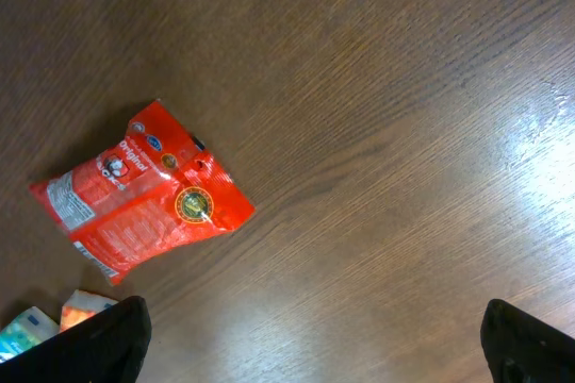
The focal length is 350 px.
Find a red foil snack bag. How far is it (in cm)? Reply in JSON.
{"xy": [150, 198], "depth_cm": 25.5}
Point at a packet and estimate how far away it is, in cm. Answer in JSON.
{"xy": [32, 329], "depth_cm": 34.9}
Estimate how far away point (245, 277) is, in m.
0.32
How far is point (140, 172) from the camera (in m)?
0.24
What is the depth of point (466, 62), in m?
0.23
